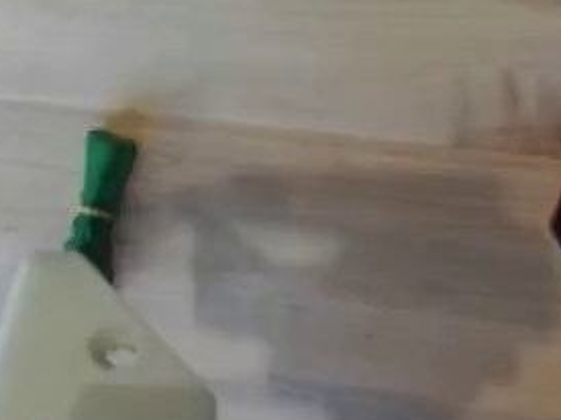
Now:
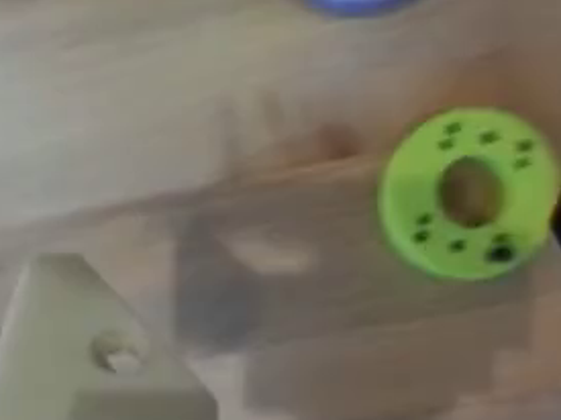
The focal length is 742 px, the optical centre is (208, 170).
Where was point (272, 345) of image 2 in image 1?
[446, 319]
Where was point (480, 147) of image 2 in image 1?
out of view
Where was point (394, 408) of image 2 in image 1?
[552, 419]
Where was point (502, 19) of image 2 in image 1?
out of view
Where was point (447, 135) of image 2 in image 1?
out of view
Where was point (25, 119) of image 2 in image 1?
[265, 27]
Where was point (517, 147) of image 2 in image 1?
out of view
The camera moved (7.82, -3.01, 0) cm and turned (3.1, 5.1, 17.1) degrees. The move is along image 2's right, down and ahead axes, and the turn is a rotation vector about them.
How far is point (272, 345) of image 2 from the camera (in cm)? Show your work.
In image 1: (446, 319)
Lens distortion: small
Without the rotation = (446, 319) rotated by (-3.1, -5.1, -17.1) degrees = (416, 290)
Disparity in x = 416 − 272 = 144 px
Pixels from centre = 416 − 208 = 208 px
Depth = (focal length × move right − pixels from centre × move ahead) / disparity = (742 × 7.82 − 208 × 0) / 144 = (5802.44 − 0) / 144 = 5802.44 / 144 = 40.3 cm
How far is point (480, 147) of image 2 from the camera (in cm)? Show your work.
In image 1: out of view, so can't triangulate
Depth ≈ 38.7 cm
